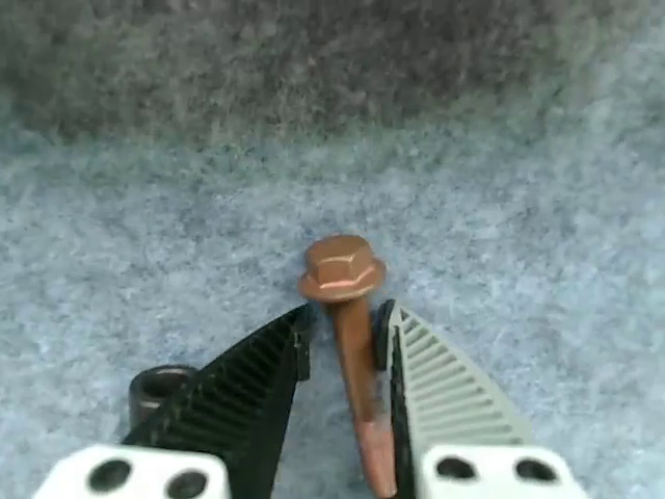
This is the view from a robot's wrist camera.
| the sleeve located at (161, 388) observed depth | 11 cm |
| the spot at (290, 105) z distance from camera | 10 cm |
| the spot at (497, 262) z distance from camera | 12 cm |
